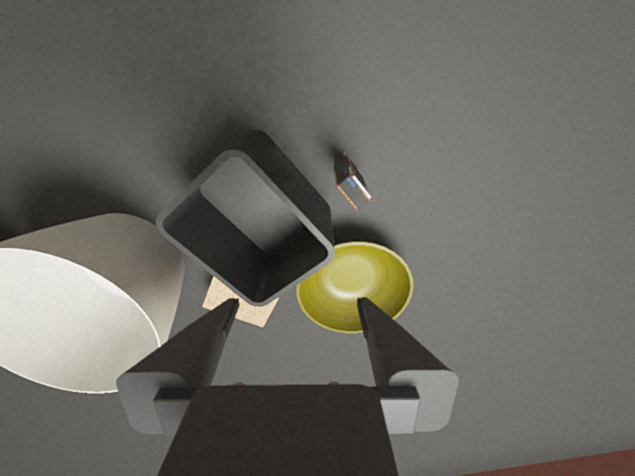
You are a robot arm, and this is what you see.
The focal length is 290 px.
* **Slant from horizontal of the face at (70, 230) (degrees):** 78
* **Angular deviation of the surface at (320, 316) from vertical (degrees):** 24
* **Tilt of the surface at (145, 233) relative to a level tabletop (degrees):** 75
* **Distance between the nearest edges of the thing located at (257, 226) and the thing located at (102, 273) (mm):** 46
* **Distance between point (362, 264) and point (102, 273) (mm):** 259
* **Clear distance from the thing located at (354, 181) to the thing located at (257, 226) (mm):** 33
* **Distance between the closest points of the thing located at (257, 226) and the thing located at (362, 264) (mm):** 11
